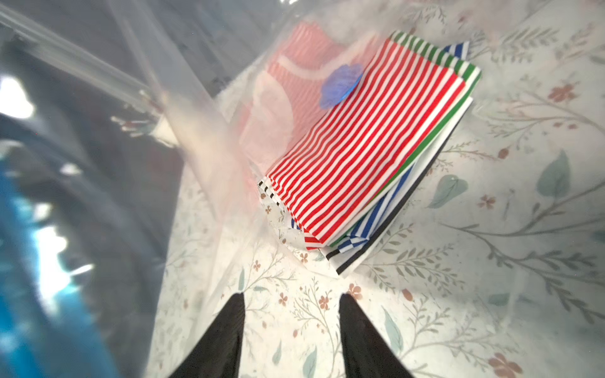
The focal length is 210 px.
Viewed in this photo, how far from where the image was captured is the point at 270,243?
11.62 inches

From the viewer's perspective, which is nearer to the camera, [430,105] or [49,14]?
[430,105]

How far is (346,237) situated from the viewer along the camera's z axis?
20.9cm

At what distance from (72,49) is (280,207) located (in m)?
0.593

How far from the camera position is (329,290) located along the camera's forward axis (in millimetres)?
223

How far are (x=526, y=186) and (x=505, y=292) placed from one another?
71mm

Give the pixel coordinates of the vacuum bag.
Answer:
(52, 242)

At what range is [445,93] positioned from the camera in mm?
173

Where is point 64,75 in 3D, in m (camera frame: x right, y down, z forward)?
(-0.506, -0.227, 0.466)

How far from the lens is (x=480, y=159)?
0.565 feet

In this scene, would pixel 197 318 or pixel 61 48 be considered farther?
pixel 61 48

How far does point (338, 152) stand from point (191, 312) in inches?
14.11

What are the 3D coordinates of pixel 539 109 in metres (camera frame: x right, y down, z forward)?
(0.184, -0.053, 0.158)

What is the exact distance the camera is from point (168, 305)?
42.8 cm

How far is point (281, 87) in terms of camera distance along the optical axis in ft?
1.057

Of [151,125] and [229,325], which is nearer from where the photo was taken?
[229,325]

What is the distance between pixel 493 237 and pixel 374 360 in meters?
0.156

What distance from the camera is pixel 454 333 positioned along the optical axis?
0.507ft
